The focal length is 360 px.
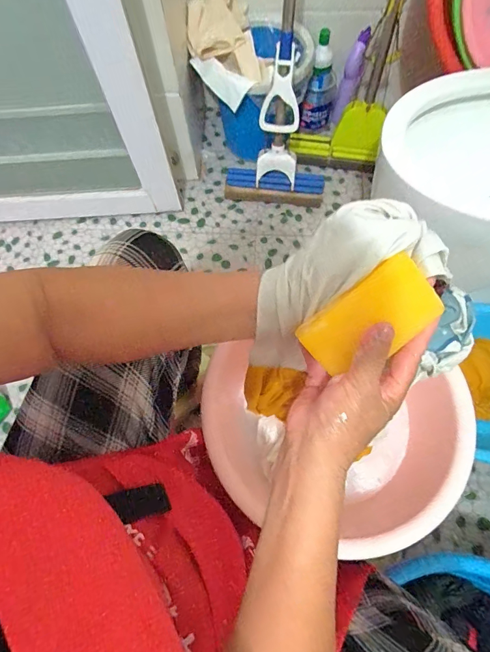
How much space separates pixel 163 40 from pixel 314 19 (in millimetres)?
496

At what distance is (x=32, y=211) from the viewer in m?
1.01

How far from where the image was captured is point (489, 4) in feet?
2.33

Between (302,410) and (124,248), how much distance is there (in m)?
0.24

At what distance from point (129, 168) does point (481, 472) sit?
1.07 meters

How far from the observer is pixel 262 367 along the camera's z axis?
0.42 meters

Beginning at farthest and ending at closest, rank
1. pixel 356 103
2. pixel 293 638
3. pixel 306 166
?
pixel 306 166 > pixel 356 103 > pixel 293 638

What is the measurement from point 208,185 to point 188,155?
99 millimetres

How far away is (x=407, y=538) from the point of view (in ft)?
1.52

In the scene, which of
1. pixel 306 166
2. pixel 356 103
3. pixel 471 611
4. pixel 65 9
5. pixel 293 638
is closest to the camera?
pixel 293 638

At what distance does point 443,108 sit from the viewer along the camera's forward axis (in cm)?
68.3

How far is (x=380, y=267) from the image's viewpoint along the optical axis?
10.95 inches

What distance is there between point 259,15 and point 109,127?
20.81 inches

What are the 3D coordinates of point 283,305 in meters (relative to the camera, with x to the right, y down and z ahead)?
(0.032, -0.017, 0.308)

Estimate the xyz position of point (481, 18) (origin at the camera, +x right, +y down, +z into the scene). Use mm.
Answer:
(464, -605, 716)

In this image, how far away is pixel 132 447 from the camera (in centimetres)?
40.9

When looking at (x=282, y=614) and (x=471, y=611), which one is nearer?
(x=282, y=614)

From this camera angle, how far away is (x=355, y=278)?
0.28 metres

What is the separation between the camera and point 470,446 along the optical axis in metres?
0.51

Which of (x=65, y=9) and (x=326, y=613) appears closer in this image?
(x=326, y=613)

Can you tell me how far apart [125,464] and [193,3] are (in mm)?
1055

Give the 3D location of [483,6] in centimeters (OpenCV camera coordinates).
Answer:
(46.0, -61.7, 70.2)

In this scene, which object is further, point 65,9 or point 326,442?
point 65,9
